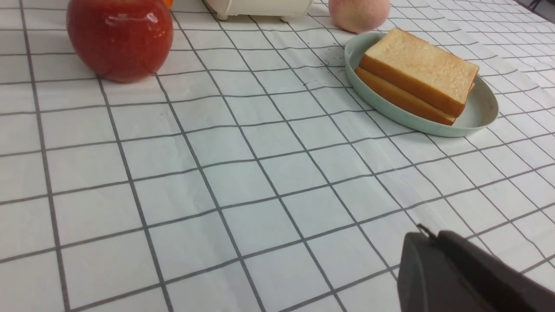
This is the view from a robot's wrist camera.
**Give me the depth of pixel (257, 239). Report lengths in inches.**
About 10.2 inches

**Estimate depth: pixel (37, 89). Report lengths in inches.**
About 11.9 inches

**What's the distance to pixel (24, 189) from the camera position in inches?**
About 9.4 inches

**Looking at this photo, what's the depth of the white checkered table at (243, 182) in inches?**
About 11.5 inches

